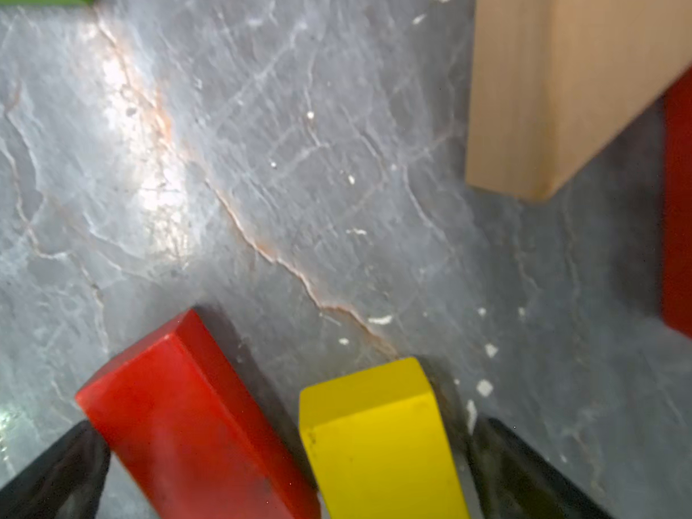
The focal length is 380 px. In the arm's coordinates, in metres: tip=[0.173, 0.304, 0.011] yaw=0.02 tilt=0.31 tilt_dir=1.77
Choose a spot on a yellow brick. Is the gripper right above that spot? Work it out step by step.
Yellow brick: pixel (386, 459)
Where the gripper would land: (291, 438)
Error right in the image ~ 0.021 m
Error up in the image ~ 0.006 m (measured in the arm's xy plane; from this camera angle, the point appears below the landing spot)
Image right, in the arm's axes = (cos(yaw), sin(yaw)) = (cos(0.02), sin(0.02)) = (1.000, 0.020)
Image up, in the arm's axes = (-sin(yaw), cos(yaw)) = (-0.020, 1.000)
Move = error right * image right + error up * image up = 0.021 * (1.000, 0.020) + 0.006 * (-0.020, 1.000) = (0.021, 0.006) m
New position = tip + move = (0.173, 0.304) + (0.021, 0.006) = (0.194, 0.310) m
Distance to move = sqrt(0.021**2 + 0.006**2) = 0.022 m
Lined up (within 0.02 m)? 0.022 >= 0.02, so no
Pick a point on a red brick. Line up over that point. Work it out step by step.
Red brick: pixel (198, 436)
Where the gripper would land: (291, 438)
Error right in the image ~ -0.020 m
Error up in the image ~ 0.008 m
Image right, in the arm's axes = (cos(yaw), sin(yaw)) = (cos(0.02), sin(0.02)) = (1.000, 0.020)
Image up, in the arm's axes = (-sin(yaw), cos(yaw)) = (-0.020, 1.000)
Move = error right * image right + error up * image up = -0.020 * (1.000, 0.020) + 0.008 * (-0.020, 1.000) = (-0.020, 0.008) m
New position = tip + move = (0.173, 0.304) + (-0.020, 0.008) = (0.153, 0.312) m
Distance to move = sqrt((-0.020)**2 + 0.008**2) = 0.022 m
Lined up to begin with (within 0.02 m)? 0.022 >= 0.02, so no
